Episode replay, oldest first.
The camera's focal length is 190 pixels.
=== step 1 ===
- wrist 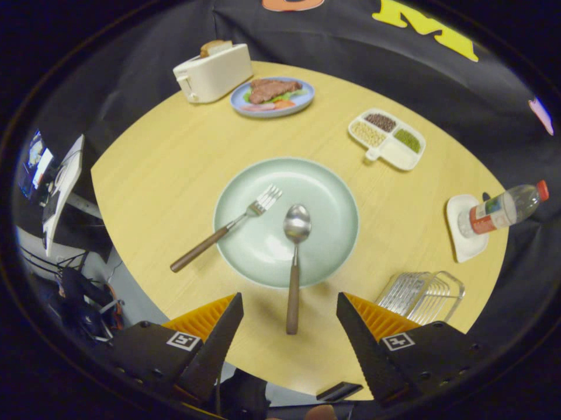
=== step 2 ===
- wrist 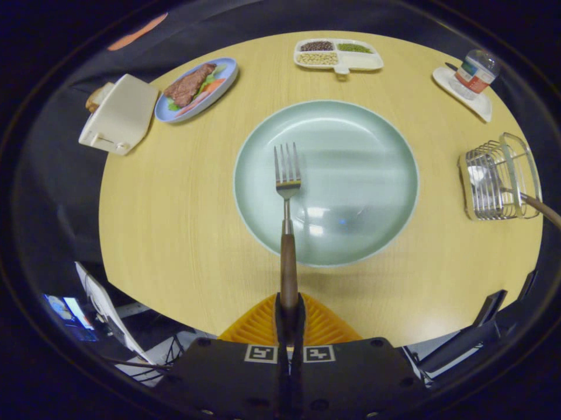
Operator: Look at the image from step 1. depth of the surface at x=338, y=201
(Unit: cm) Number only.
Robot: 26.9
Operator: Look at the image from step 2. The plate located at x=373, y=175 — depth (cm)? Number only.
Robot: 19.3
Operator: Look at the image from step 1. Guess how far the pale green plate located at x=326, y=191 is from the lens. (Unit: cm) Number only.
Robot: 27.9
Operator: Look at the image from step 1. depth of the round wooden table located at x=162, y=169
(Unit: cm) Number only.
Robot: 32.1
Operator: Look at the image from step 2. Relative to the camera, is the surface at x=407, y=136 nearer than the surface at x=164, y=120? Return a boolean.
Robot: true
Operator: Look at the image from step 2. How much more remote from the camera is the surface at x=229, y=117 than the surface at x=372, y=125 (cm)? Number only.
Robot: 7.0
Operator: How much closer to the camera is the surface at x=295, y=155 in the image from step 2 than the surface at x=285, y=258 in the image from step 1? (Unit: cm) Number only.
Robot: 3.3
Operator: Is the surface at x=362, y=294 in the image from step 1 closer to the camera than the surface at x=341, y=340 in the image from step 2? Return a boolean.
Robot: false
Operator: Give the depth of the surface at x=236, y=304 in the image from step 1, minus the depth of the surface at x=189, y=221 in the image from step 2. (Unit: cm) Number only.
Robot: -12.4
